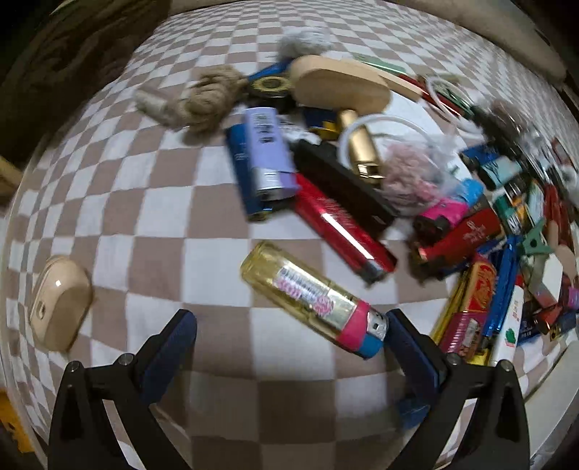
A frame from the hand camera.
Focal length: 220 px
What's the depth to the lilac lighter seen at (268, 152) (m)? Just the number.
0.119
What's the depth to the brown-and-white checkered cloth seen at (163, 203) (m)? Just the number.
0.128
What's the depth to the yellow lighter seen at (311, 289) (m)? Just the number.
0.101
What's the depth to the red lighter seen at (340, 228) (m)? Just the number.
0.113
